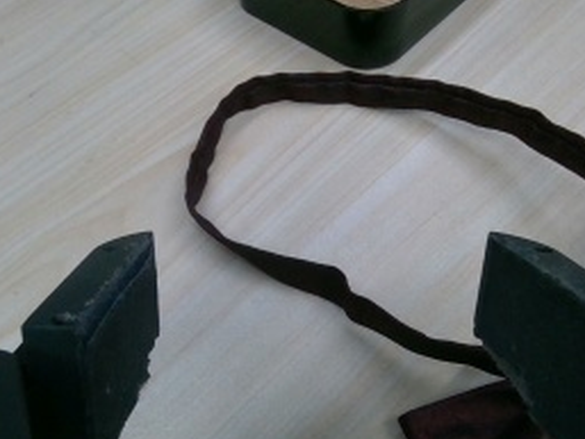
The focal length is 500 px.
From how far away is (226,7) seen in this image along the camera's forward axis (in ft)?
0.833

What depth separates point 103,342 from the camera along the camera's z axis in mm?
73

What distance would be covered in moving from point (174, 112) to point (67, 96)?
5.6cm

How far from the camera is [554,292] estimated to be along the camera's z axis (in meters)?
0.078

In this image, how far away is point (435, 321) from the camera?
161mm

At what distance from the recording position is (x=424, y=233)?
178 mm

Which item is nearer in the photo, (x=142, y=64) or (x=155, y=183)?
(x=155, y=183)

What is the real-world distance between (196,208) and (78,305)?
0.398ft

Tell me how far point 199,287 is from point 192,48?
0.415 feet

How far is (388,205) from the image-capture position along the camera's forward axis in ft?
0.608

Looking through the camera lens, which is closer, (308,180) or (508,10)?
(308,180)

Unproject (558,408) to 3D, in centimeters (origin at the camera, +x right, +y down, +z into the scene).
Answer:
(4.1, 2.9, 7.6)

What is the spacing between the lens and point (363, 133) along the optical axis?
0.669ft

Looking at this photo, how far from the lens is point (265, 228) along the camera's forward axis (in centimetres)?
18.5

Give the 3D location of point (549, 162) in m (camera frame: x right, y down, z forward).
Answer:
(0.096, -0.021, 0.189)

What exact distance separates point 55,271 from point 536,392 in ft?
0.539

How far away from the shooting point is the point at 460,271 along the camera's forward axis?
6.67 inches

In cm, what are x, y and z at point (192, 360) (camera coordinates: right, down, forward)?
(-3.3, 4.7, 16.1)

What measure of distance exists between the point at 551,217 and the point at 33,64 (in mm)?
245

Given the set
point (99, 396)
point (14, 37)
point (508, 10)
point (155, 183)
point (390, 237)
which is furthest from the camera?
point (14, 37)

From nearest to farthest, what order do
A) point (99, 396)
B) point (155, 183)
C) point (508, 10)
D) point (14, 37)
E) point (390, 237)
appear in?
1. point (99, 396)
2. point (390, 237)
3. point (155, 183)
4. point (508, 10)
5. point (14, 37)

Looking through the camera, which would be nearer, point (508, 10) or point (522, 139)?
point (522, 139)

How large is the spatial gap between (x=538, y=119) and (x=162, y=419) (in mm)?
161
